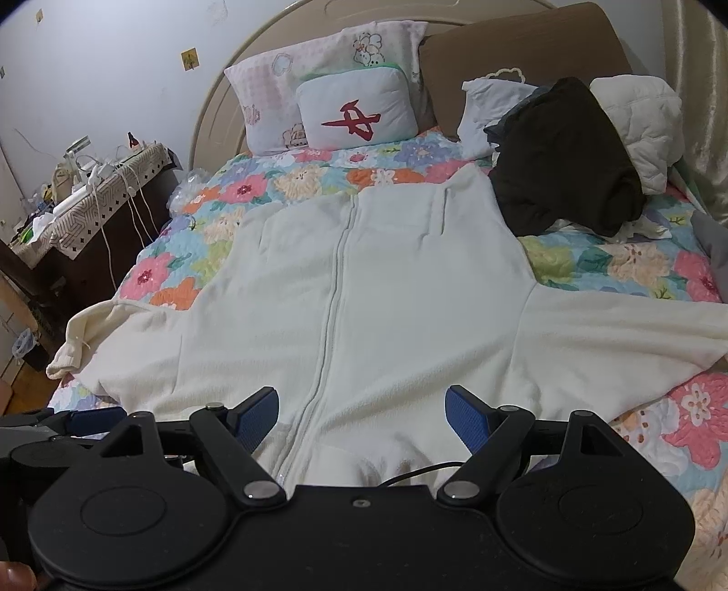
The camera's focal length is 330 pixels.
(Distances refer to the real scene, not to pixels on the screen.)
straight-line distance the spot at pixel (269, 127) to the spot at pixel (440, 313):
0.93 m.
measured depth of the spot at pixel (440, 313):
0.40 m.
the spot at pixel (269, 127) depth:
0.97 m.
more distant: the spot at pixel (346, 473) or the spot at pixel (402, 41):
The spot at pixel (402, 41).
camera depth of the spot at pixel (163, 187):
1.32 m.
